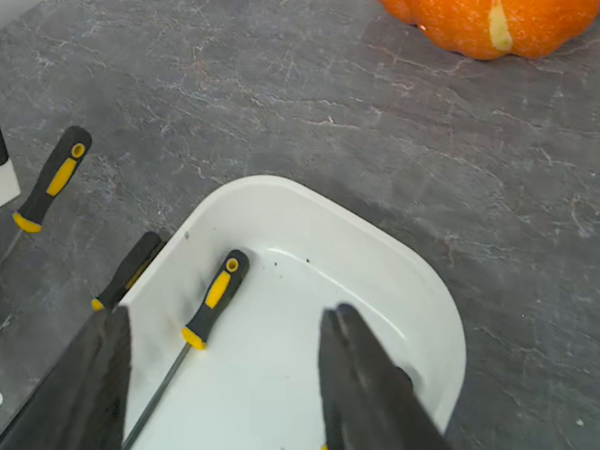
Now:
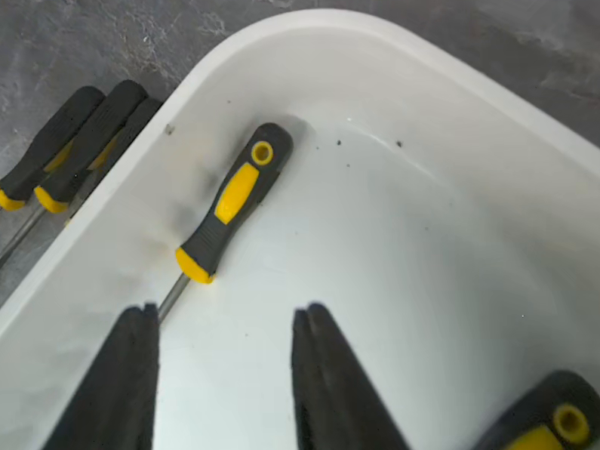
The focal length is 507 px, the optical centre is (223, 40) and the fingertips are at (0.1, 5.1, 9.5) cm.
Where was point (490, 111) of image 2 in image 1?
[355, 230]
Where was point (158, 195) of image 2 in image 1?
[174, 288]
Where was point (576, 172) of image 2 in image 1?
[398, 259]
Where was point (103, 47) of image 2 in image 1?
[132, 218]
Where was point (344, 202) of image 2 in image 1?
[280, 297]
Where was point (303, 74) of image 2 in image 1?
[254, 218]
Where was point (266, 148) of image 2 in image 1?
[234, 262]
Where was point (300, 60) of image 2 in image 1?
[253, 207]
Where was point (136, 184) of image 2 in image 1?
[163, 275]
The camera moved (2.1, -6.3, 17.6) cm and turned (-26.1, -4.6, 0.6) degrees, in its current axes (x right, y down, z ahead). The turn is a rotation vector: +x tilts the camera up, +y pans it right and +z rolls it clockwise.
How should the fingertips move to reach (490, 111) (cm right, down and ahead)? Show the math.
Match in image 1: (355, 230)
Lens distortion: small, but non-square pixels can throw off triangulation
Depth by eye ≈ 13.8 cm
Right of the camera = (x - centre x) · depth / focal length = (490 - 223) · 13.8 / 507 = 7.3 cm
Down from the camera = (y - centre y) · depth / focal length = (111 - 40) · 13.8 / 507 = 1.9 cm
From the fingertips = (right, down, depth) - fingertips = (7.3, 1.9, 13.8) - (0.1, 5.1, 9.5) = (7.2, -3.2, 4.3) cm
Is that point where the fingertips would close? no
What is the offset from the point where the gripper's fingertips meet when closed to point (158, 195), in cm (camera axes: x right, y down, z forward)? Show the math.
Match in image 1: (174, 288)
Lens distortion: small, but non-square pixels can throw off triangulation
Depth by eye ≈ 17.2 cm
Right of the camera ≈ -2.2 cm
Down from the camera ≈ 4.9 cm
From the fingertips = (right, down, depth) - fingertips = (-2.2, 4.9, 17.2) - (0.1, 5.1, 9.5) = (-2.3, -0.2, 7.7) cm
Is that point where the fingertips would close? no
